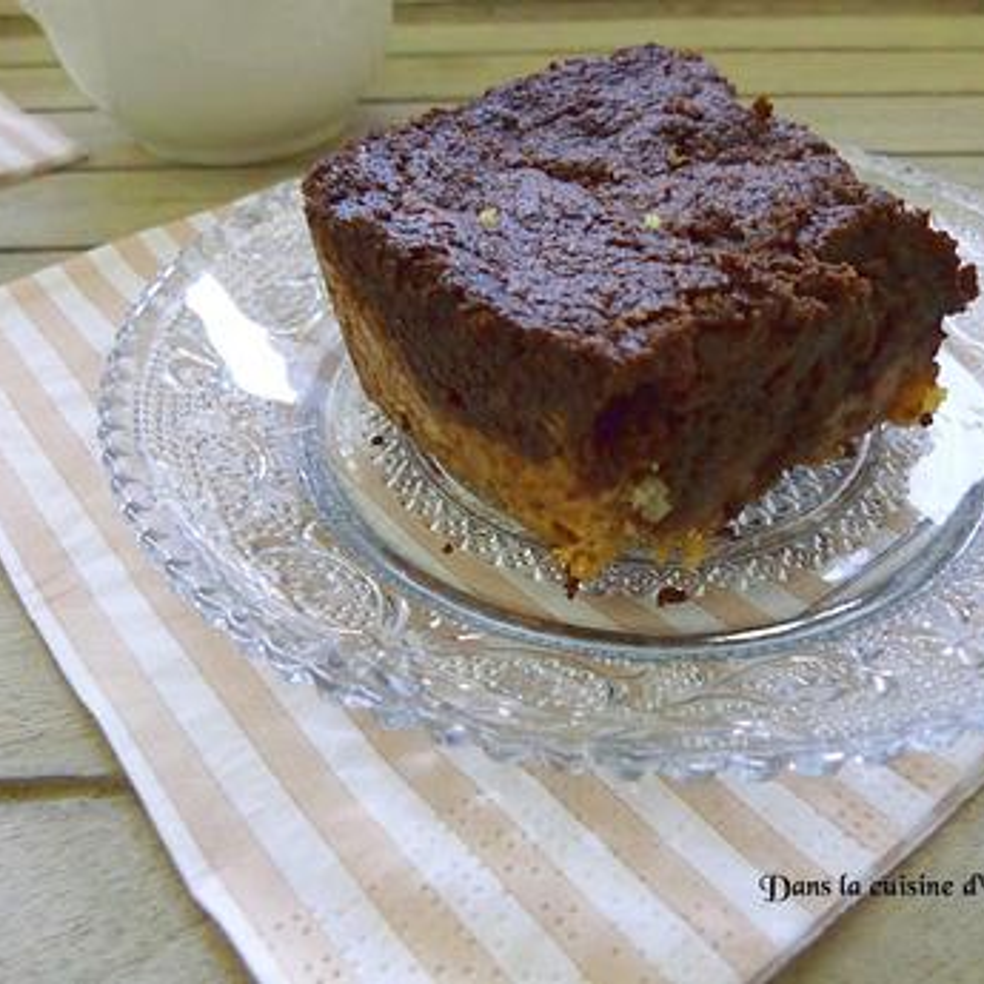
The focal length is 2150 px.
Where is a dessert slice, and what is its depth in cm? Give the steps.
Pixel: (628, 298)
Endpoints: (320, 258), (936, 337)
Size in pixels = sqrt((936 - 320)^2 + (337 - 258)^2) = 621 px
True size: about 8.5 cm
Depth = focal length * true size / size in pixels = 2150 * 8.5 / 621 = 29.4 cm
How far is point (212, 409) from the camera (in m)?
0.311
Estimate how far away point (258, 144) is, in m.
0.395
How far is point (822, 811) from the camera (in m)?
0.268
